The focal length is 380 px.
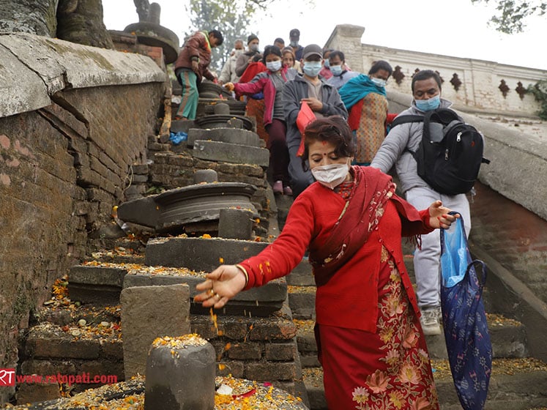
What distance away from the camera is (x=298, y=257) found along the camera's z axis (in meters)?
1.77

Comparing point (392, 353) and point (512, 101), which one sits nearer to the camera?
point (392, 353)

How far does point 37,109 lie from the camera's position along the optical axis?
229cm

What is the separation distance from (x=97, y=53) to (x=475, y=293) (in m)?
3.51

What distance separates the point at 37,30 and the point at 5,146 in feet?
6.92

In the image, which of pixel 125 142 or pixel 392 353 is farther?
pixel 125 142

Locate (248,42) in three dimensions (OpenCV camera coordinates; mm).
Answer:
(-620, -4037, 9552)

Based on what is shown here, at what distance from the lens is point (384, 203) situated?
2.03 meters

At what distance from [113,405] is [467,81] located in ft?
37.4

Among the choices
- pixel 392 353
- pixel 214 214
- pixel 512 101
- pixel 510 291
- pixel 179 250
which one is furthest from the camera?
pixel 512 101

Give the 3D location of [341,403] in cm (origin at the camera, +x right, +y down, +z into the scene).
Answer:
(33, 95, 184)

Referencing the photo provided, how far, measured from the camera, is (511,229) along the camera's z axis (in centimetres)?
381

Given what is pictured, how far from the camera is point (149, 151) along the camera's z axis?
5.55 meters

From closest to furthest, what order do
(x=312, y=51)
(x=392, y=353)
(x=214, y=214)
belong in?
(x=392, y=353)
(x=214, y=214)
(x=312, y=51)

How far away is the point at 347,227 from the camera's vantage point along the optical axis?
6.23ft

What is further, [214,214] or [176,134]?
[176,134]

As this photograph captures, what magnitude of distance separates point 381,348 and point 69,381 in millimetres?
1753

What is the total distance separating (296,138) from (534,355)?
3086mm

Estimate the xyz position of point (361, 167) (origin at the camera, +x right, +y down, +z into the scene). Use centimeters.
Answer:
(49, -21, 214)

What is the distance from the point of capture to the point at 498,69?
415 inches

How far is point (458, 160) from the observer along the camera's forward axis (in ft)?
10.1

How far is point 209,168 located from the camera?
4.79m

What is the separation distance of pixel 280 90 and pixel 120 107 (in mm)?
2604
